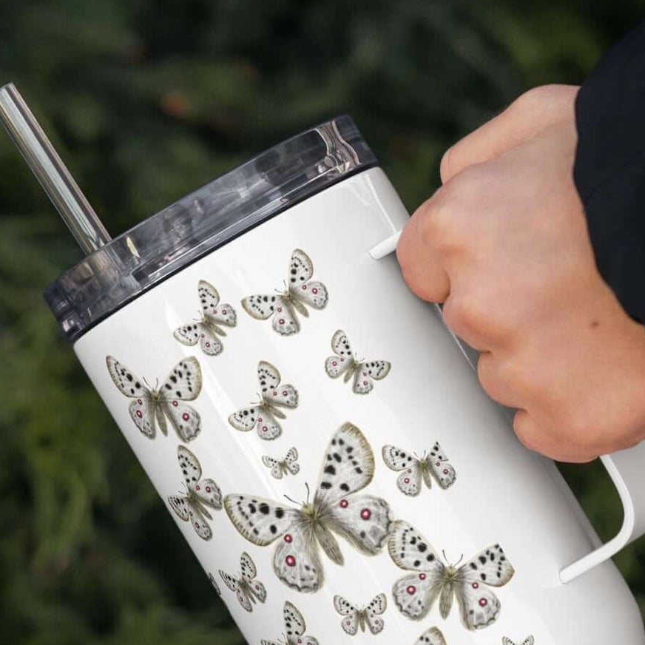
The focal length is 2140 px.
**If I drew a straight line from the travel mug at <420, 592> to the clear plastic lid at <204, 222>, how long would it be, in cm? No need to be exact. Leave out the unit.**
11

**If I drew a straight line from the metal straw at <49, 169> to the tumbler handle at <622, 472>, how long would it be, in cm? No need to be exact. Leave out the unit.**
18

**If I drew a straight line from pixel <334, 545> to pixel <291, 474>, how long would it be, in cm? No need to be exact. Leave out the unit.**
2

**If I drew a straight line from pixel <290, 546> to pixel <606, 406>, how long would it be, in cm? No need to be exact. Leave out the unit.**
9

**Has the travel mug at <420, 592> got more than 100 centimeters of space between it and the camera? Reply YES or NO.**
NO

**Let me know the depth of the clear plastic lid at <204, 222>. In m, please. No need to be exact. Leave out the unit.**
0.56

